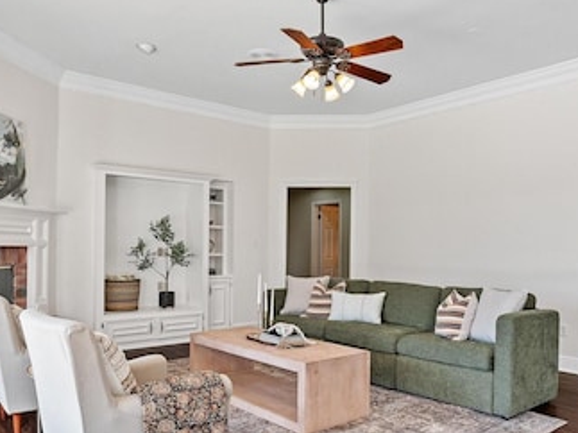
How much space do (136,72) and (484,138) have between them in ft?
12.5

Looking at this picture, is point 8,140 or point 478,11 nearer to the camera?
point 478,11

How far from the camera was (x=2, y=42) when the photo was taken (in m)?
4.85

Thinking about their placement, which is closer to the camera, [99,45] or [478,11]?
[478,11]

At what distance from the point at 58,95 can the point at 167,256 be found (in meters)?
2.19

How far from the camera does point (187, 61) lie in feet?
17.5

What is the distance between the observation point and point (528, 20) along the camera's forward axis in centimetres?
413

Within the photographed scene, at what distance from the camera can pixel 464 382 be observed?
376 cm

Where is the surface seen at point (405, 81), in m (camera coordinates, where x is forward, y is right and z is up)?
(5.71, 1.27, 1.44)

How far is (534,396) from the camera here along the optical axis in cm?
372

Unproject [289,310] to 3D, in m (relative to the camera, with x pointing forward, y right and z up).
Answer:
(5.64, 0.01, -1.02)

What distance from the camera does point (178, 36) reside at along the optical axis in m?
4.72

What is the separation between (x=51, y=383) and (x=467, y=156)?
499 centimetres

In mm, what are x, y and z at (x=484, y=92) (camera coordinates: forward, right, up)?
(5775, 2158, 1359)

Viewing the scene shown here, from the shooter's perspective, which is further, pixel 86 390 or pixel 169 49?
pixel 169 49

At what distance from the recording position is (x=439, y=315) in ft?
14.1

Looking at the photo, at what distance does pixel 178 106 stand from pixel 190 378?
187 inches

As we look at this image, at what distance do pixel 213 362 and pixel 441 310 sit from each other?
1.96m

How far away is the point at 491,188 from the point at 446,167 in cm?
65

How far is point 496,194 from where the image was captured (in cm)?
569

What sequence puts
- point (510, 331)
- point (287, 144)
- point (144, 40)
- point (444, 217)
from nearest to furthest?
point (510, 331) < point (144, 40) < point (444, 217) < point (287, 144)

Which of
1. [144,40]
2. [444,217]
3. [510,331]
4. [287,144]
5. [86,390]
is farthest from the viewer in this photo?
[287,144]

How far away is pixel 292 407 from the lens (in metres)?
3.60
